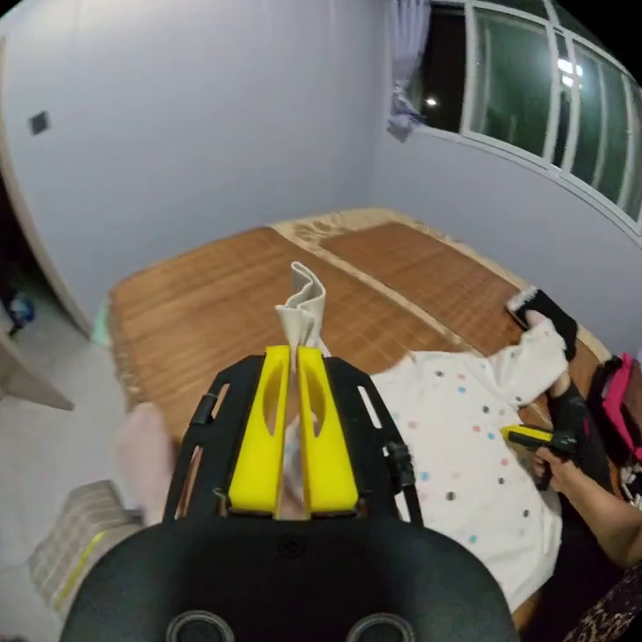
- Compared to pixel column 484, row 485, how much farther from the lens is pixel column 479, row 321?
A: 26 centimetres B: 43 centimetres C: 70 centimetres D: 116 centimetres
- B
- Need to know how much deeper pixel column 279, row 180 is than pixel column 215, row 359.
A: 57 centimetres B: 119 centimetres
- B
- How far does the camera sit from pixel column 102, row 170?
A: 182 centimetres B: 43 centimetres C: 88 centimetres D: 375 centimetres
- C
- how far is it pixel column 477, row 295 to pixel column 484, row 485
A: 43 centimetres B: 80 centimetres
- B
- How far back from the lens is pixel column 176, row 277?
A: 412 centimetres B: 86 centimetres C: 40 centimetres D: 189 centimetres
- B
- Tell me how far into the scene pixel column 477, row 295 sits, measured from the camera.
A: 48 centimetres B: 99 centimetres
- B
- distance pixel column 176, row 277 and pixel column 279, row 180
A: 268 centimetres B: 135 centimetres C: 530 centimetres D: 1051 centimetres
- B
